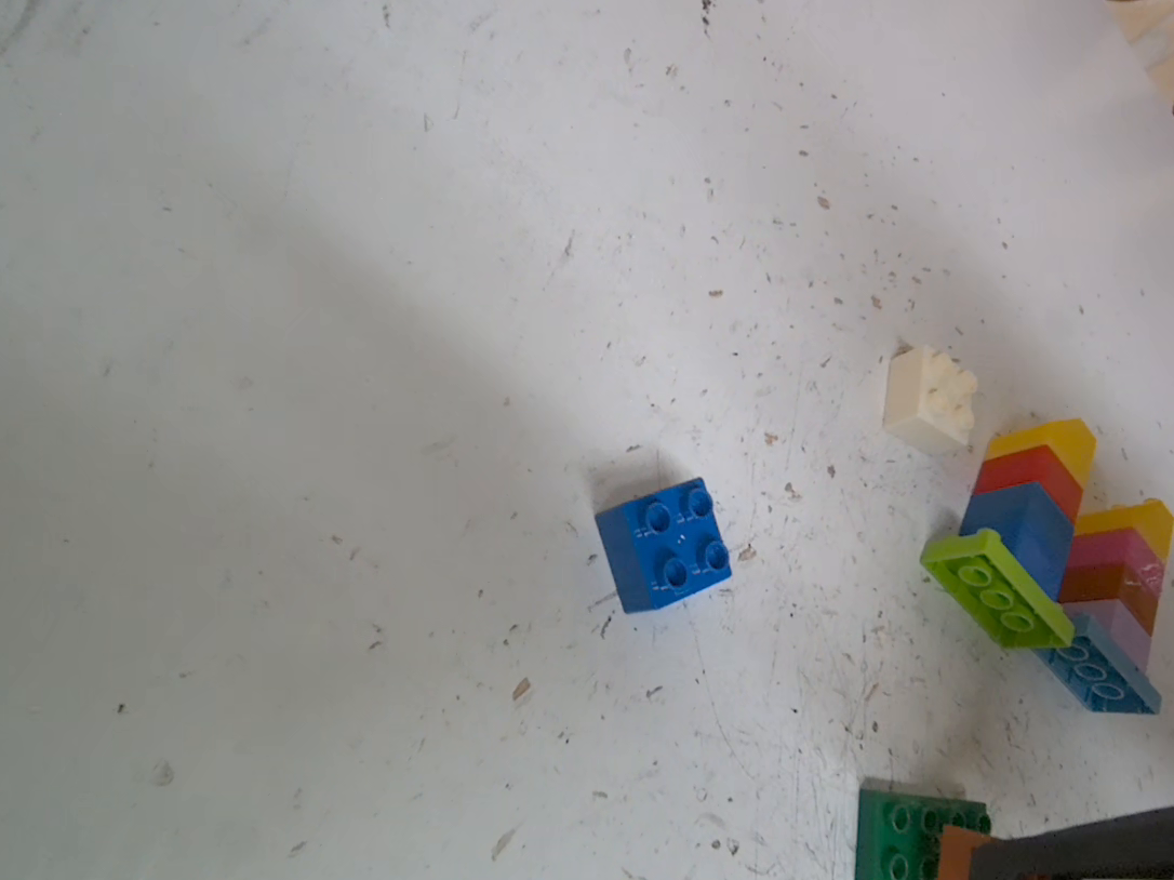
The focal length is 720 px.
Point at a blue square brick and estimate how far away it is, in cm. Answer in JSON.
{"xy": [662, 537], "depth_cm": 21.8}
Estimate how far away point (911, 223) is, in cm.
33.5
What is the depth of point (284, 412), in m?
0.18
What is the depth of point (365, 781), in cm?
18.4
